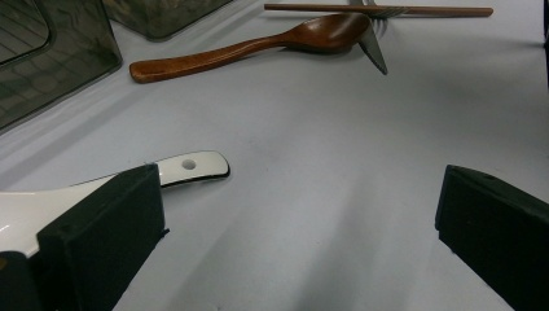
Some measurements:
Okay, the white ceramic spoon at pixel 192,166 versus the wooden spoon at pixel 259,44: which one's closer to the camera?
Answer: the white ceramic spoon
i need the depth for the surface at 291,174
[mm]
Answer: 149 millimetres
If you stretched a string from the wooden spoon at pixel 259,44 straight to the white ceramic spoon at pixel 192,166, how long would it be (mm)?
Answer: 110 millimetres
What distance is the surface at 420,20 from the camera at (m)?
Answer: 0.279 metres
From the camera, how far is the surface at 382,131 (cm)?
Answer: 17.6 centimetres
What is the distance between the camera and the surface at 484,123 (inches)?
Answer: 7.6 inches
